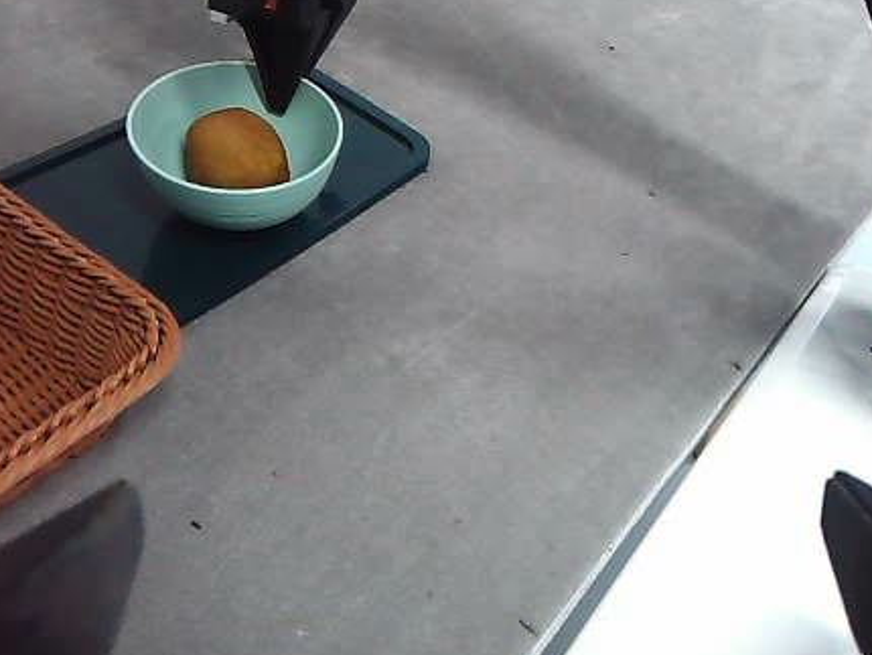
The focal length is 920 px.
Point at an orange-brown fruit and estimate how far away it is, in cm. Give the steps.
Pixel: (236, 149)
Edges: (185, 148), (282, 148)
Size in pixels = 282 − 185 = 97 px
Real size ≈ 5.7 cm
Distance from the camera = focal length × real size ÷ size in pixels = 920 × 5.7 ÷ 97 = 54.1 cm
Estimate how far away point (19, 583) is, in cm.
9.5
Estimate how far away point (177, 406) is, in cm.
46.8
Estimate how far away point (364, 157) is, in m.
0.63
